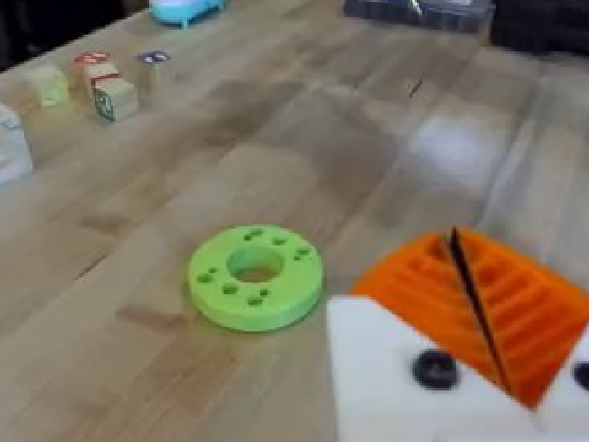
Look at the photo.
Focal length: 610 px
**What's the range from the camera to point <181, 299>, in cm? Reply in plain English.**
Point <181, 299> sits 40.7 cm from the camera.

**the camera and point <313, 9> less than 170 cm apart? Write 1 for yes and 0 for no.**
1

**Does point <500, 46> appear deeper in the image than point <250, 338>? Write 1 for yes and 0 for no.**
1

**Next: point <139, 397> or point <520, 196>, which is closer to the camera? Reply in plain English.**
Comparing point <139, 397> and point <520, 196>, the smaller distance from the camera belongs to point <139, 397>.

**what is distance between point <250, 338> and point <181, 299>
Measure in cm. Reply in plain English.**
The 3D distance between point <250, 338> and point <181, 299> comes to 5.8 cm.

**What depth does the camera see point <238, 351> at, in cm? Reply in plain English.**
In this image, the depth of point <238, 351> is roughly 37.2 cm.

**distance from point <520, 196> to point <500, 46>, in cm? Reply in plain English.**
Going straight from point <520, 196> to point <500, 46> covers 34.2 cm.

